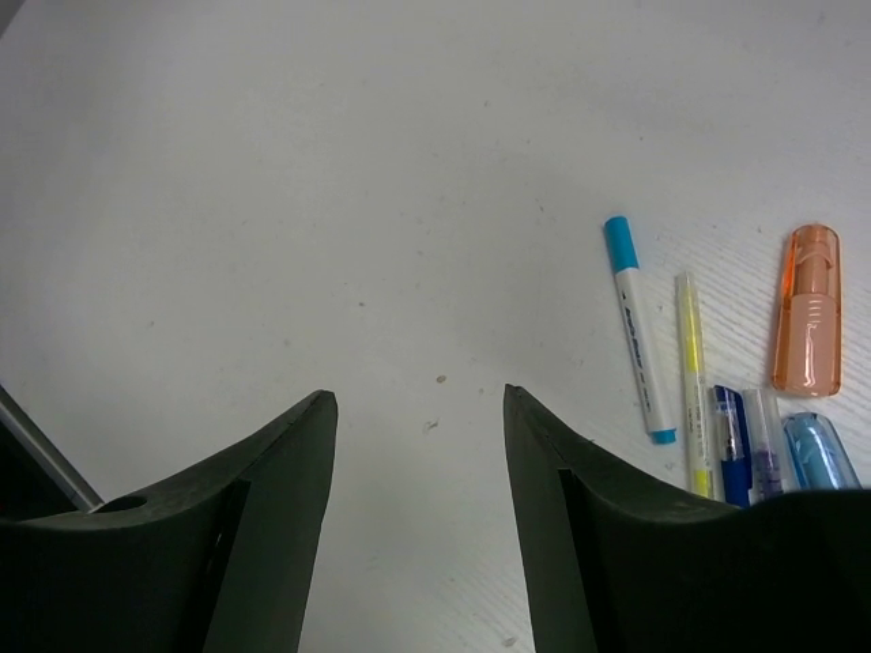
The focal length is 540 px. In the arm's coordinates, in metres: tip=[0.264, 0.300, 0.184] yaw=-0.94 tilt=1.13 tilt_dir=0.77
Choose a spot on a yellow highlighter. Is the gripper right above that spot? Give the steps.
Yellow highlighter: at (687, 299)
Going straight down, the gripper lands at: (511, 430)
Error right in the image ~ 0.096 m
Error up in the image ~ 0.064 m
Image right, in the arm's axes = (cos(yaw), sin(yaw)) = (cos(-0.94), sin(-0.94)) = (0.590, -0.808)
Image up, in the arm's axes = (-sin(yaw), cos(yaw)) = (0.808, 0.590)
Move = error right * image right + error up * image up = 0.096 * (0.590, -0.808) + 0.064 * (0.808, 0.590) = (0.108, -0.040) m
Goal = tip + move = (0.264, 0.300) + (0.108, -0.040) = (0.372, 0.260) m
Length of the move = sqrt(0.108**2 + (-0.040)**2) = 0.115 m
Lined up (within 0.02 m)? 0.115 >= 0.02, so no
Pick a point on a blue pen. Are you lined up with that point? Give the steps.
Blue pen: at (730, 421)
Going straight down, the gripper lands at: (511, 430)
Error right in the image ~ 0.109 m
Error up in the image ~ 0.001 m
Image right, in the arm's axes = (cos(yaw), sin(yaw)) = (cos(-0.94), sin(-0.94)) = (0.590, -0.808)
Image up, in the arm's axes = (-sin(yaw), cos(yaw)) = (0.808, 0.590)
Move = error right * image right + error up * image up = 0.109 * (0.590, -0.808) + 0.001 * (0.808, 0.590) = (0.065, -0.087) m
Goal = tip + move = (0.264, 0.300) + (0.065, -0.087) = (0.329, 0.213) m
Length of the move = sqrt(0.065**2 + (-0.087)**2) = 0.109 m
Lined up (within 0.02 m)? 0.109 >= 0.02, so no
